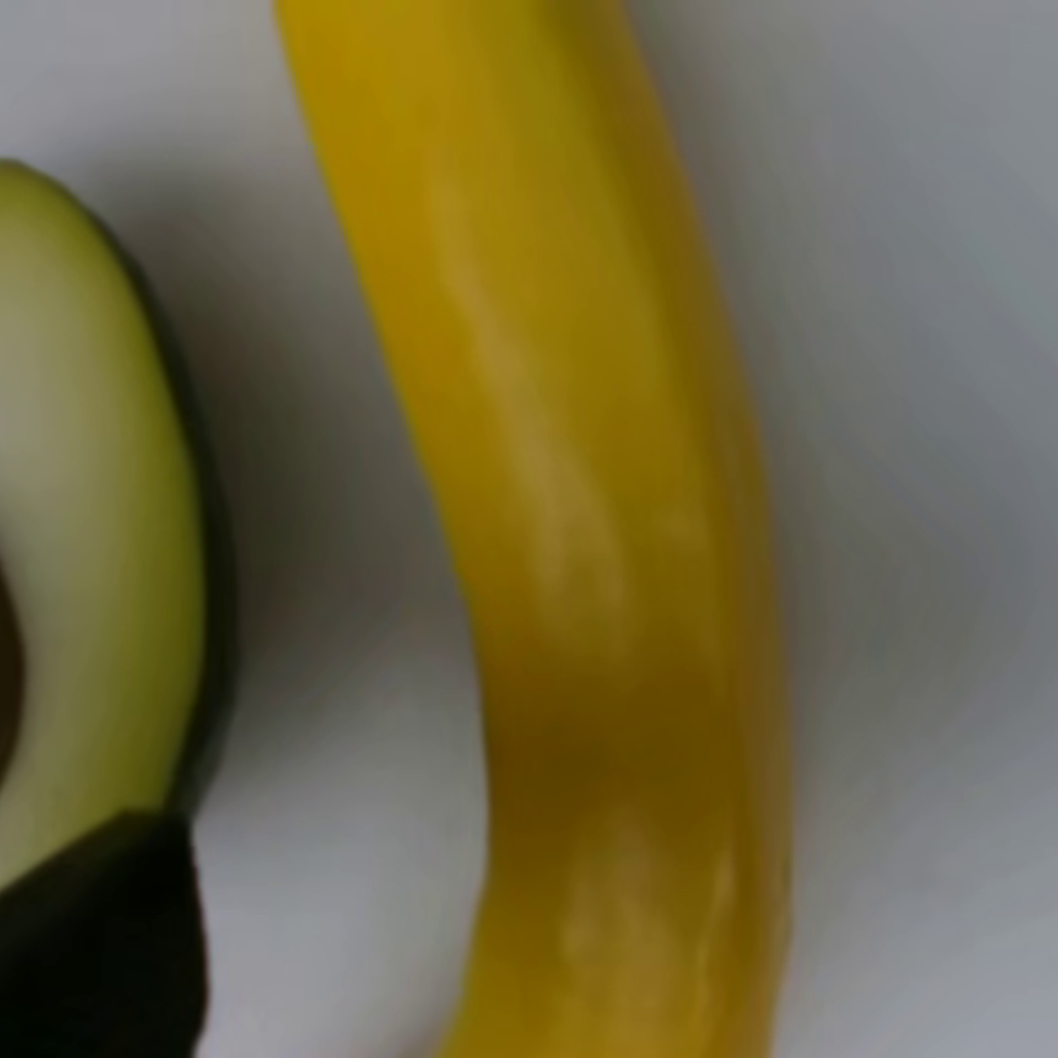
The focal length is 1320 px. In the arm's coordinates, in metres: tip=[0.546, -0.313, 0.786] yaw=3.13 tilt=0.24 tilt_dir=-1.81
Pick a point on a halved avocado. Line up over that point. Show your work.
Halved avocado: pixel (106, 523)
Spot straight below the gripper: (733, 835)
Gap right in the image ≈ -0.058 m
Gap up in the image ≈ 0.030 m
Image right, in the arm's axes = (cos(yaw), sin(yaw)) = (cos(3.13), sin(3.13)) = (-1.000, 0.012)
Image up, in the arm's axes = (-sin(yaw), cos(yaw)) = (-0.012, -1.000)
Move = gap right × image right + gap up × image up = -0.058 × (-1.000, 0.012) + 0.030 × (-0.012, -1.000) = (0.058, -0.031) m
Target = tip + move = (0.546, -0.313) + (0.058, -0.031) = (0.604, -0.344) m
Distance to move = √(0.058² + (-0.031)²) = 0.066 m
Lined up to begin with (within 0.02 m)? 0.066 ≥ 0.02, so no
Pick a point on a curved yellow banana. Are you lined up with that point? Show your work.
Curved yellow banana: pixel (499, 159)
Spot straight below the gripper: (733, 835)
Gap right in the image ≈ -0.021 m
Gap up in the image ≈ 0.064 m
Image right, in the arm's axes = (cos(yaw), sin(yaw)) = (cos(3.13), sin(3.13)) = (-1.000, 0.012)
Image up, in the arm's axes = (-sin(yaw), cos(yaw)) = (-0.012, -1.000)
Move = gap right × image right + gap up × image up = -0.021 × (-1.000, 0.012) + 0.064 × (-0.012, -1.000) = (0.020, -0.064) m
Target = tip + move = (0.546, -0.313) + (0.020, -0.064) = (0.566, -0.377) m
Distance to move = √(0.020² + (-0.064)²) = 0.067 m
Lined up (within 0.02 m)? 0.067 ≥ 0.02, so no
